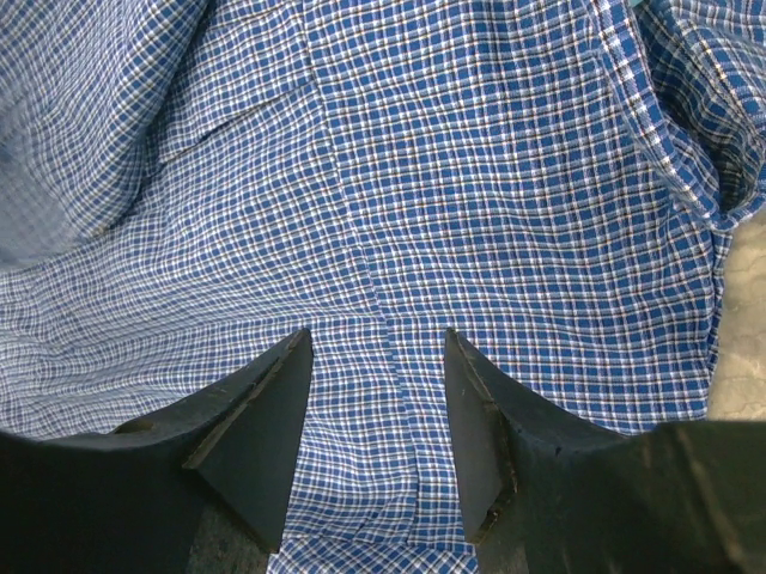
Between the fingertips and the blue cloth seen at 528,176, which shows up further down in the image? the fingertips
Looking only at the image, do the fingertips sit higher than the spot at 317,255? no
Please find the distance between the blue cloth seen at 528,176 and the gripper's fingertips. ~3.9 inches
